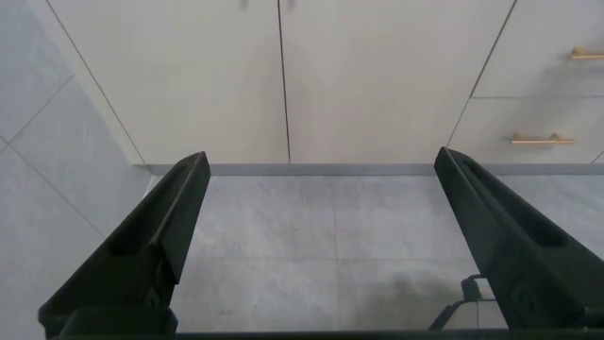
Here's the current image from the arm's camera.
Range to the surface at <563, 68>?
approximately 65.5 centimetres
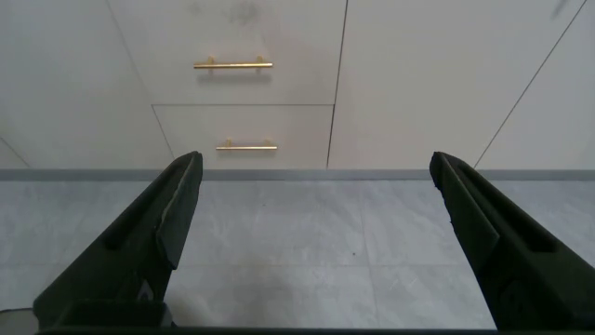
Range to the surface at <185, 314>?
approximately 73.1 centimetres
